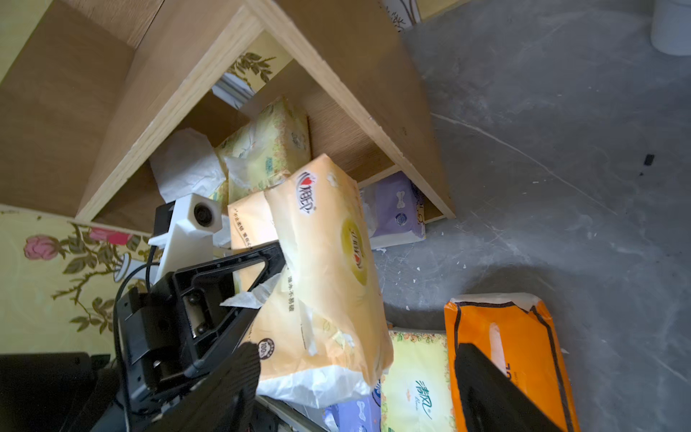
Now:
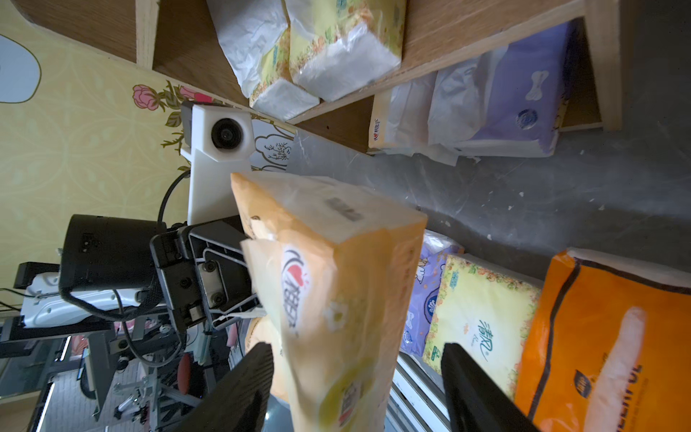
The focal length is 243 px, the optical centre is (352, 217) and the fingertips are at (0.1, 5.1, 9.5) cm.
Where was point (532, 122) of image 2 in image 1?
[405, 220]
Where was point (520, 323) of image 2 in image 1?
[443, 370]
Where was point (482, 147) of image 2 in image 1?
[382, 240]
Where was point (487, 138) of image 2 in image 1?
[382, 234]
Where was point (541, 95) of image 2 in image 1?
[404, 204]
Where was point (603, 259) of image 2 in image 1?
[468, 298]
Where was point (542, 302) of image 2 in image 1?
[449, 344]
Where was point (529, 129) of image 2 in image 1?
[404, 225]
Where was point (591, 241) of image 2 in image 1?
[466, 290]
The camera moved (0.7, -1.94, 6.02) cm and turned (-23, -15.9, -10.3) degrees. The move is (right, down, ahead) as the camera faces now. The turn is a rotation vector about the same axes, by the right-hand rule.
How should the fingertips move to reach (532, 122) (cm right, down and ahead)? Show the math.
In image 1: (405, 220)
Lens distortion: small
Corrected for the turn = (405, 220) rotated by (23, 15.9, 10.3) degrees = (498, 130)
Parallax in x = 498 - 532 = -34 px
Pixels from centre = 498 - 352 = 146 px
Depth = (focal length * move right - pixels from centre * move ahead) / parallax = (243 * 0.7 - 146 * 6.02) / (-34) = (170.1 - 878.92) / (-34) = -708.82 / (-34) = 20.8 cm
Right of the camera: about 15.4 cm
Down from the camera: about -7.6 cm
From the fingertips = (right, down, depth) - fingertips = (15.4, -7.6, 20.8) - (0.1, 5.1, 9.5) = (15.3, -12.7, 11.3) cm
Would closing now pinch that exact spot? no
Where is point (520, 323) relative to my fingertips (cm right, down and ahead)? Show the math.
In image 1: (443, 370)
Lens distortion: small, but non-square pixels can throw off triangulation
Estimated depth: about 21.2 cm
Right of the camera: about 14.6 cm
Down from the camera: about 8.7 cm
From the fingertips = (right, down, depth) - fingertips = (14.6, 8.7, 21.2) - (0.1, 5.1, 9.5) = (14.5, 3.6, 11.7) cm
Would closing now pinch that exact spot? no
